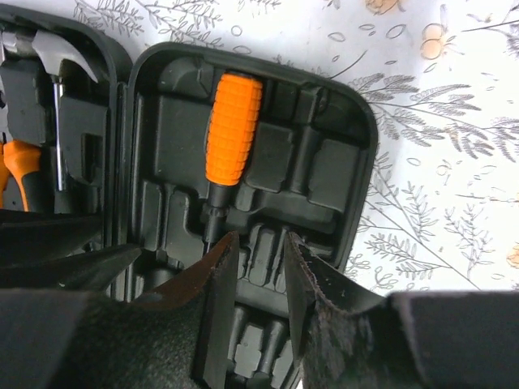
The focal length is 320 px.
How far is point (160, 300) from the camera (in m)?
0.070
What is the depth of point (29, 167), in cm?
21.8
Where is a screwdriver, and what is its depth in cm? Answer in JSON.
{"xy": [238, 92], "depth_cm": 16.2}
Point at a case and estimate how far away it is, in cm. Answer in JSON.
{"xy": [134, 131], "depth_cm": 19.6}
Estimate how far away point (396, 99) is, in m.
0.179
